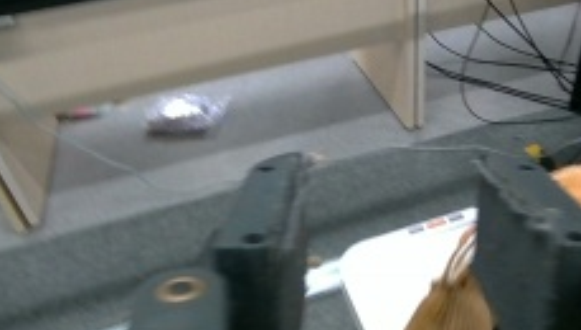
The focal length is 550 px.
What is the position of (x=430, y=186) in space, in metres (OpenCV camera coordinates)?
(0.411, 0.063, 1.584)

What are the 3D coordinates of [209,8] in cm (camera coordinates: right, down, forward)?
(-20.4, -40.1, 143.5)

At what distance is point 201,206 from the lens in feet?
5.452

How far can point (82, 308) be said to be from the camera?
142.4cm

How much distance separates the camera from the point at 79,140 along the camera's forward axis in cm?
204.9

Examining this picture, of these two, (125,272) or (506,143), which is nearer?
(125,272)

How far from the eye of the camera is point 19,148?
1.705m

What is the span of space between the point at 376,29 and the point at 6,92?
0.991 meters

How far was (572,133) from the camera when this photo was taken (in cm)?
168.2

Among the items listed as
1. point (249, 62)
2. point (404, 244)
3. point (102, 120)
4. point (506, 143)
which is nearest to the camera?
point (404, 244)

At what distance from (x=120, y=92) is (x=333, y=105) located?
2.561 feet

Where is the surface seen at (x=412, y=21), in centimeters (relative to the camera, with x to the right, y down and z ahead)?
(35.5, -41.7, 156.6)

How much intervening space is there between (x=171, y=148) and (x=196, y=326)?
190.7 centimetres

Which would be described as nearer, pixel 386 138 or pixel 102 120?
pixel 386 138

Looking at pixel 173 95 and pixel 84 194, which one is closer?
pixel 84 194

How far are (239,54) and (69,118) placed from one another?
0.969m

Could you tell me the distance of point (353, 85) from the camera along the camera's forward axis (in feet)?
6.911

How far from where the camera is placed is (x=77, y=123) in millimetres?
2148

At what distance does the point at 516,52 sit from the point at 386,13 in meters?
0.864

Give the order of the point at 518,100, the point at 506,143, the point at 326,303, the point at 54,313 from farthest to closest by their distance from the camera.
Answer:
the point at 518,100
the point at 506,143
the point at 54,313
the point at 326,303

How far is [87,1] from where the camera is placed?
0.862 meters

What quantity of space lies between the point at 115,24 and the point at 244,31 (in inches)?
12.65

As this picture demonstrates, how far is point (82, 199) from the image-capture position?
1.778 meters
